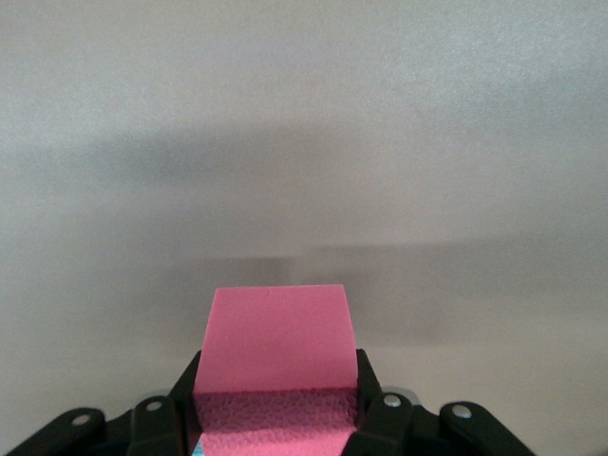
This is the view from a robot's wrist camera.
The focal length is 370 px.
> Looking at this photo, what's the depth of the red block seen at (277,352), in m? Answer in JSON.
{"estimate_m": 0.135}
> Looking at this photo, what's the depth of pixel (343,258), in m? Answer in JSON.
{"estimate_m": 0.233}
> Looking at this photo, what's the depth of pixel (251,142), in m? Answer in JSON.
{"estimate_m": 0.215}
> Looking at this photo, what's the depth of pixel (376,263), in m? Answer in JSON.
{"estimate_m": 0.233}
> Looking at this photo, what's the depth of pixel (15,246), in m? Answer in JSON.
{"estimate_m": 0.249}
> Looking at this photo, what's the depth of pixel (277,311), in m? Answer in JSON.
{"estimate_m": 0.155}
